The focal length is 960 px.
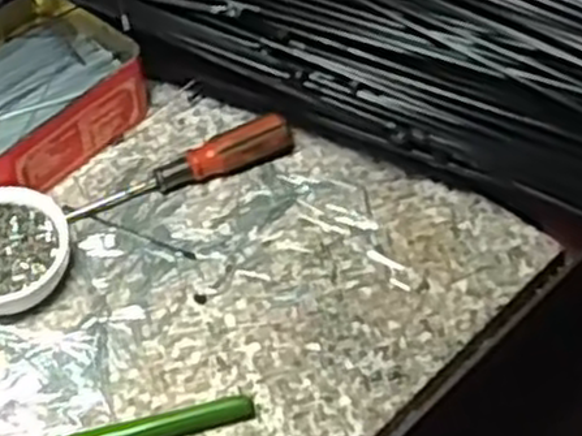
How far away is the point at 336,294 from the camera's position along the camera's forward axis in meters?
0.511

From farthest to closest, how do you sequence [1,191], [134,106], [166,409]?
1. [134,106]
2. [1,191]
3. [166,409]

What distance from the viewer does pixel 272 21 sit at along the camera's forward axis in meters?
0.536

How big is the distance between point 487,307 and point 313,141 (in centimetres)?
14.2

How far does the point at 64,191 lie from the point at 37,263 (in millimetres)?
69

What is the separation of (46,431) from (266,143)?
20.5cm

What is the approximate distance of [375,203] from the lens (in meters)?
0.552

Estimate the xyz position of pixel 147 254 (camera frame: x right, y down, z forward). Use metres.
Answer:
(-0.078, 0.020, 0.521)

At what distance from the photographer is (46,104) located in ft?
1.805

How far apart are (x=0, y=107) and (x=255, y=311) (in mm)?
197

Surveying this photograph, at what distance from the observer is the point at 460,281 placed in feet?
1.705

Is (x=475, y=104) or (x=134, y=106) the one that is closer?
(x=475, y=104)

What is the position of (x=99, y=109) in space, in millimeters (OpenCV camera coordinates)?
(-111, -63, 551)

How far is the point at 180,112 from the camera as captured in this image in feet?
1.938

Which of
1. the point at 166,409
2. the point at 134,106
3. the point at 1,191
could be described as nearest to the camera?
the point at 166,409

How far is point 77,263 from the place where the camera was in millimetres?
515

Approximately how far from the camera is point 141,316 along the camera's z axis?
49.7cm

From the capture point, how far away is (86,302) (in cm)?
50.0

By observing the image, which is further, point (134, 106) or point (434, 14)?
point (134, 106)

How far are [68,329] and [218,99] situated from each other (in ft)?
0.599

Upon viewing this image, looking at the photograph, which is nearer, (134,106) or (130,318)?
(130,318)

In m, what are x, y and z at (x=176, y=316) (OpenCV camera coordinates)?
(-0.059, 0.051, 0.499)

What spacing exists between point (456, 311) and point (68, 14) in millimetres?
297
